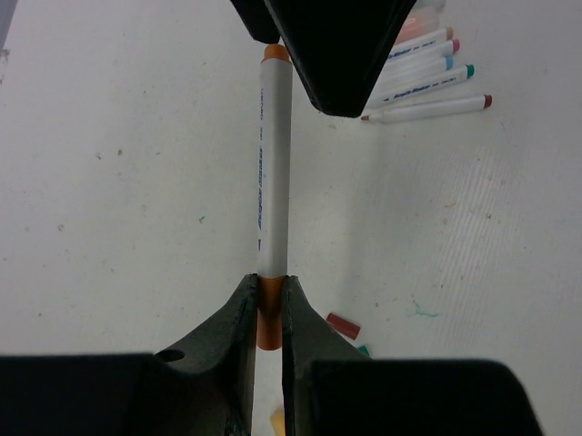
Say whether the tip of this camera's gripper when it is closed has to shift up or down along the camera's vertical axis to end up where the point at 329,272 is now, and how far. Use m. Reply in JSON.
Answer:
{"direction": "down", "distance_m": 0.023}

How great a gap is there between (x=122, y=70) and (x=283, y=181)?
0.354 metres

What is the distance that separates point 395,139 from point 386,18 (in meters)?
0.254

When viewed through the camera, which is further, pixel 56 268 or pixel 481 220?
pixel 56 268

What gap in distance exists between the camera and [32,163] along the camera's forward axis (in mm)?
409

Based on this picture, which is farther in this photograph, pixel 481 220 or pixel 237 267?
pixel 237 267

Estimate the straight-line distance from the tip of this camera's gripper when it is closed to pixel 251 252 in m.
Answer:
0.199

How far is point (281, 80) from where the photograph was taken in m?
0.139

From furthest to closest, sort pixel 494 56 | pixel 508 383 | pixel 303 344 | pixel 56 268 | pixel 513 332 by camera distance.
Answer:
pixel 56 268 → pixel 494 56 → pixel 513 332 → pixel 303 344 → pixel 508 383

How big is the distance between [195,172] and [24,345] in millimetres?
273

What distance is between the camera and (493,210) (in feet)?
0.996

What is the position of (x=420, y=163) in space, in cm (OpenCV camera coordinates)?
(11.2, -5.2, 32.0)

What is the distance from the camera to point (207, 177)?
0.361 meters

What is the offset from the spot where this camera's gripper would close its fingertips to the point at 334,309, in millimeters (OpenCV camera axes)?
(42, 56, 174)

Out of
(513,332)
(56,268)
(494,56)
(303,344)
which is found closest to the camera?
(303,344)

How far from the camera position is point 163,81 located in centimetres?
38.4

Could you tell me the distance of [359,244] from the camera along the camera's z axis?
32.4 cm

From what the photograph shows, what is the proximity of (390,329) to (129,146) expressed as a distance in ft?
1.071

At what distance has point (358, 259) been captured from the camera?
323 mm

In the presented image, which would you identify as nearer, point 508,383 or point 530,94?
point 508,383

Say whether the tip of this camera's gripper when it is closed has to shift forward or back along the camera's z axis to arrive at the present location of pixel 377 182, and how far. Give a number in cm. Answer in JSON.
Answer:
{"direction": "forward", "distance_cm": 17.8}

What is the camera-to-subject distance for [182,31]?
386mm

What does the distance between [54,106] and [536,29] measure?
508 mm

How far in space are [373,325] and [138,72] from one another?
1.195 feet

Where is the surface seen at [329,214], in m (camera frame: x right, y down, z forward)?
(0.031, -0.006, 0.332)

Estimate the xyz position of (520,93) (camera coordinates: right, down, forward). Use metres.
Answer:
(0.197, -0.112, 0.308)

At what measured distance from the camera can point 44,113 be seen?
413 millimetres
